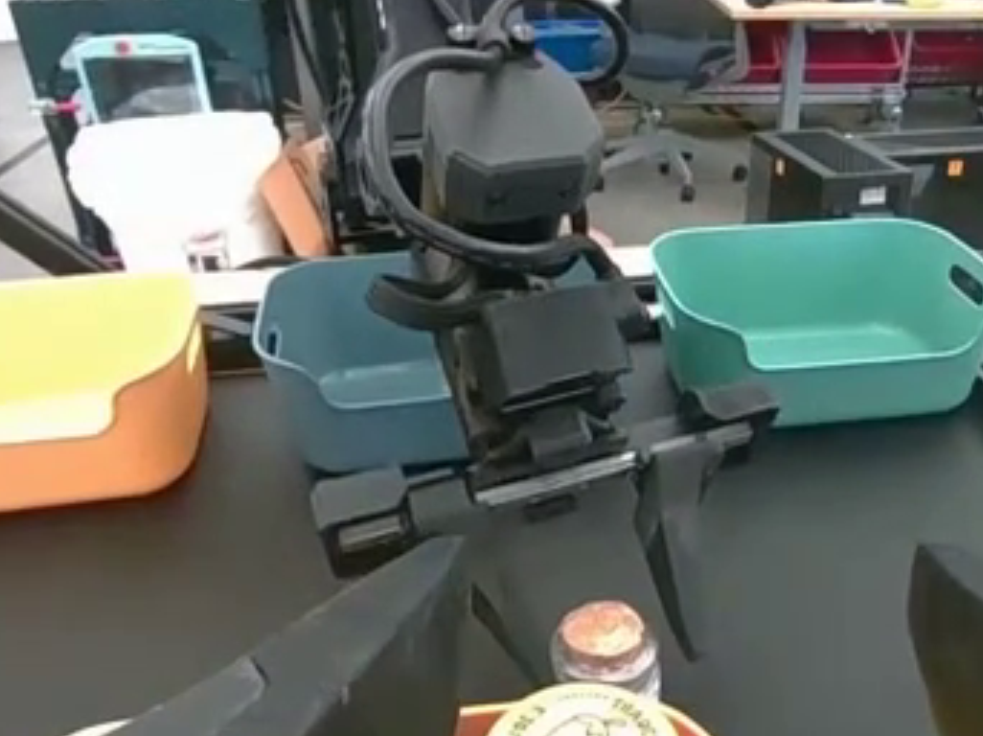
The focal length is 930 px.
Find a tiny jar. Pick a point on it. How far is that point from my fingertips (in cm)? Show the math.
Where the fingertips would meet: pixel (697, 579), depth ≈ 10.9 cm
Tiny jar: pixel (599, 645), depth ≈ 32.5 cm
Ahead = object depth − fingertip depth = 32.5 − 10.9 = 21.6 cm
Right of the fingertips ≈ -1.3 cm
Down from the fingertips ≈ 6.0 cm
Straight-line distance = √(ahead² + right² + down²) = √(21.6² + (-1.3)² + 6.0²) = 22.5 cm
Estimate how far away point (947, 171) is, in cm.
244.5
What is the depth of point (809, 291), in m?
0.663
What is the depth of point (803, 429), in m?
0.564
